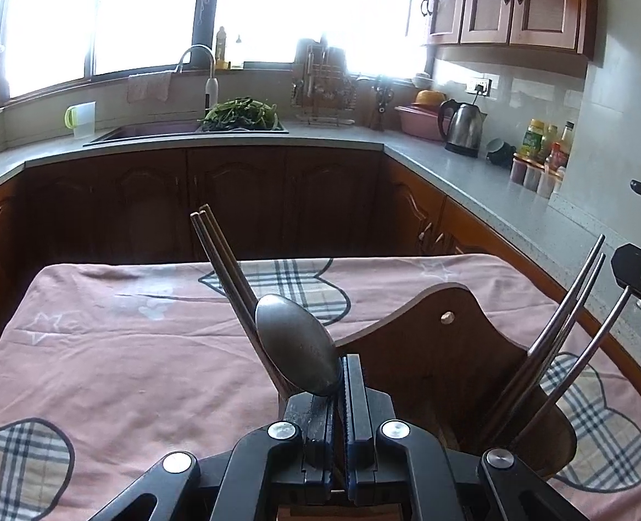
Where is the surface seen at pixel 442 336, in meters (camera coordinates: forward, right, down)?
(0.146, 0.056, 0.035)

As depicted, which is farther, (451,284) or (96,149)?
(96,149)

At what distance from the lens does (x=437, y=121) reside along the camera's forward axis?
4.512 feet

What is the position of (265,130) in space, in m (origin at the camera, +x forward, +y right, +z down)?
(1.266, -0.220, -0.515)

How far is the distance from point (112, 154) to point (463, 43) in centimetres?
135.7

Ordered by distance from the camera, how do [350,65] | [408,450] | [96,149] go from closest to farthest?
[408,450] < [96,149] < [350,65]

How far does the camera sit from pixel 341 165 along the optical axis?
1.212 meters

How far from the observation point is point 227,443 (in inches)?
9.36

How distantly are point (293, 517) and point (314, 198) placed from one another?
120.0cm

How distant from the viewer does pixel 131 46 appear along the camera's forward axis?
4.483 feet

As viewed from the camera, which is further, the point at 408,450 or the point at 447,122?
the point at 447,122

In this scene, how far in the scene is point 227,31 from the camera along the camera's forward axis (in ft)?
4.482

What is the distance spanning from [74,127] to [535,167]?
5.973 ft

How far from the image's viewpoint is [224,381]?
0.966 feet

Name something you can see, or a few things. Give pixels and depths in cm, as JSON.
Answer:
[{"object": "wooden utensil holder", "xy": [428, 352], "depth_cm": 14.8}, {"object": "grey counter", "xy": [461, 176], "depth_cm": 90.4}, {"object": "metal spoon", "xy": [296, 344], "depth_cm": 8.7}]

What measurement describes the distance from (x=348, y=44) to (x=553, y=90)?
0.964m

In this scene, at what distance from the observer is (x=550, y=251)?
1.677 ft

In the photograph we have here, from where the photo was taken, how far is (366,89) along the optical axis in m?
1.453
